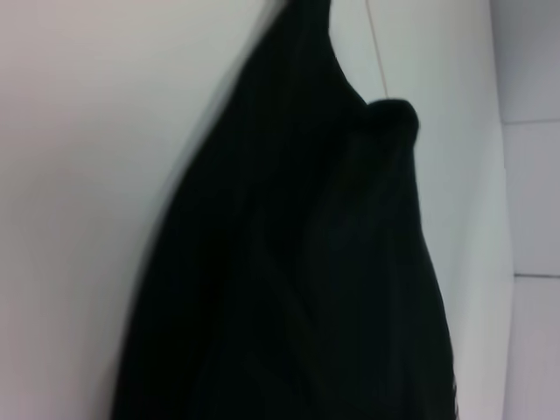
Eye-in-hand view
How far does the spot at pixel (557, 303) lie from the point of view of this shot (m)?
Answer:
Close to 1.078 metres.
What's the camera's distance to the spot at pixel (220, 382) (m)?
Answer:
The camera is 0.163 metres from the spot at pixel (220, 382).
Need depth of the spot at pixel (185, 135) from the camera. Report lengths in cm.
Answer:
15.7 centimetres or so.
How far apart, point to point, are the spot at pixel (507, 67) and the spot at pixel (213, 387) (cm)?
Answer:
Roughly 85.2 centimetres in a straight line.
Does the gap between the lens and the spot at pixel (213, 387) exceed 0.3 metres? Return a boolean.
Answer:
False
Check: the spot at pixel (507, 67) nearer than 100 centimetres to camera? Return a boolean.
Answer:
True
